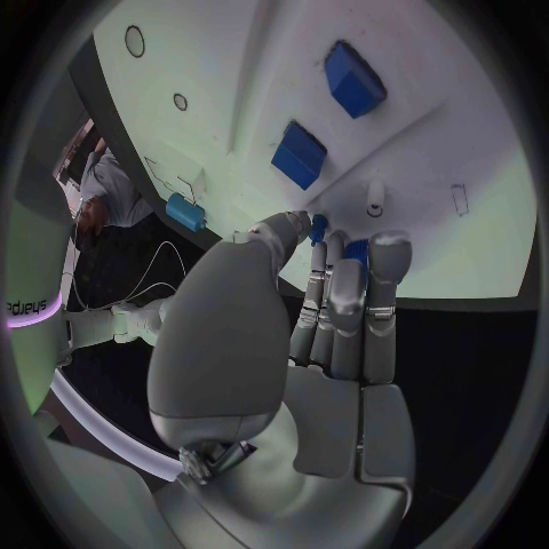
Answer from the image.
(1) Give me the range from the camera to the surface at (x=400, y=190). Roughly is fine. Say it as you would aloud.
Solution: Three inches
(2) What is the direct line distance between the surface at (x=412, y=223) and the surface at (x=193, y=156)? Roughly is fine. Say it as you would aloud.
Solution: Seven inches
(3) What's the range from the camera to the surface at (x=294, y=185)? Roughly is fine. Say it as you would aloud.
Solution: Four inches
